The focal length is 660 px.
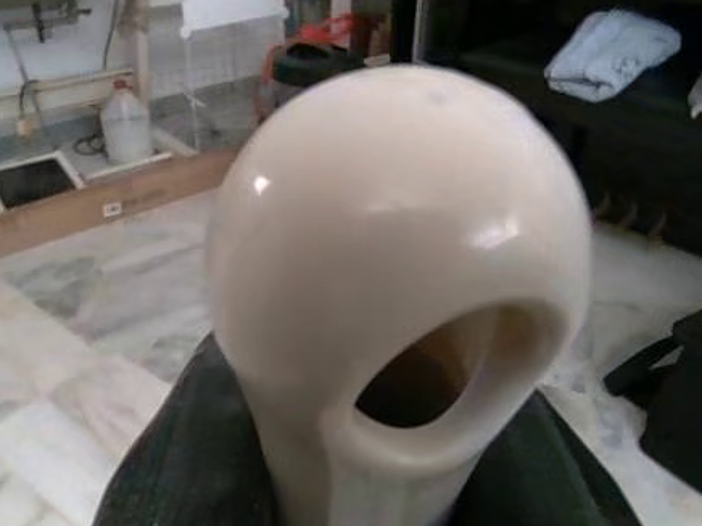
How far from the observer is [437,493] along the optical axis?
0.208ft

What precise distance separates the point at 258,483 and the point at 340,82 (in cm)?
4.0

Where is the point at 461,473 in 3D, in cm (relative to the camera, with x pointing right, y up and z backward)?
(1.1, -2.1, -6.4)

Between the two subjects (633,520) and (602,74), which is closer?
(633,520)

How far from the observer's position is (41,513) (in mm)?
940

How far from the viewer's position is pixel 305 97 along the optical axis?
66mm

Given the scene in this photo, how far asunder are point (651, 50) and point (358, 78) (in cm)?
142.2

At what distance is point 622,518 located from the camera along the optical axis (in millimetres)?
66

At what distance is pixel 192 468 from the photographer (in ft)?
0.198

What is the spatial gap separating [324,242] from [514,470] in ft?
0.102

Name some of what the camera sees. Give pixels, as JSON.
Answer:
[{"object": "broom handle", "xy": [398, 317]}]

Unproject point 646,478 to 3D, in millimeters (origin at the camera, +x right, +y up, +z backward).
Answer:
(465, -343, -1060)

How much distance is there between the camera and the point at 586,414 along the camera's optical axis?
1.174 m

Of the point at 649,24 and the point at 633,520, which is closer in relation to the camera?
the point at 633,520

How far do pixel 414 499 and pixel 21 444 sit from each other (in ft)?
3.827

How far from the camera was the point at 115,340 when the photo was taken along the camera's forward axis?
1277mm

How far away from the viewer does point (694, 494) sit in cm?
104.3
